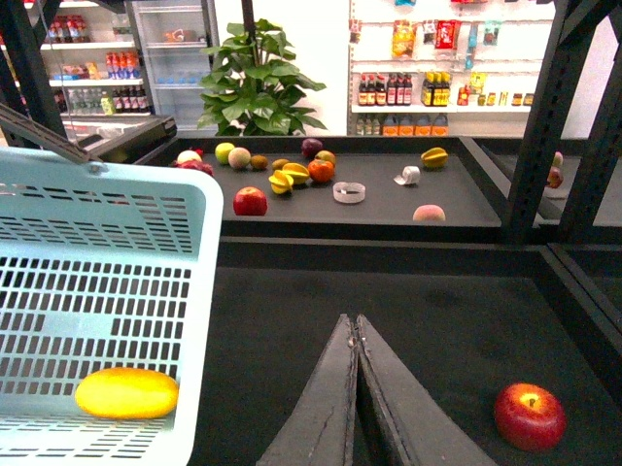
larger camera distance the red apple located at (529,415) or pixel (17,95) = pixel (17,95)
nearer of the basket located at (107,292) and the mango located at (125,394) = mango
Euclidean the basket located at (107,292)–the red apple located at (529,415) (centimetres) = 58.1
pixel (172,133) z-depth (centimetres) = 158.4
